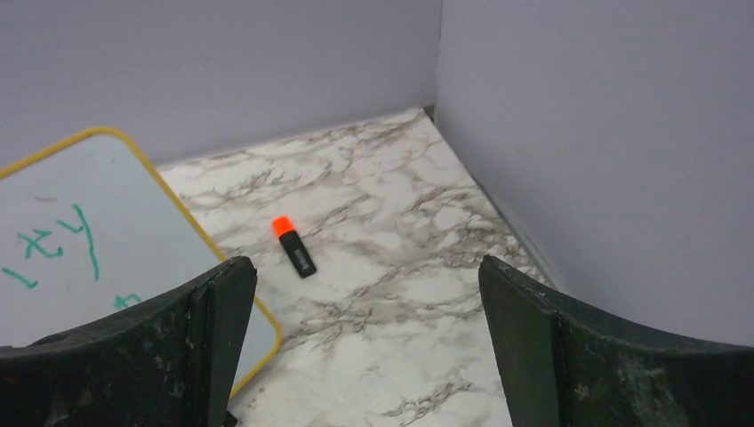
> How far ahead along the tool axis is the whiteboard @ (103, 239) from the TCP, in cm? No need to be exact.
12cm
> Lateral shift needed to align the end effector with the whiteboard @ (103, 239), in cm? No need to be exact.
left by 23cm
> Robot, how far forward along the approach axis is the orange cap @ (281, 224) from your fingertips, in cm? No need to be exact.
27cm
> Determine if the orange cap @ (281, 224) is positioned left of the end effector. Write 1 for yes and 0 for no.
1
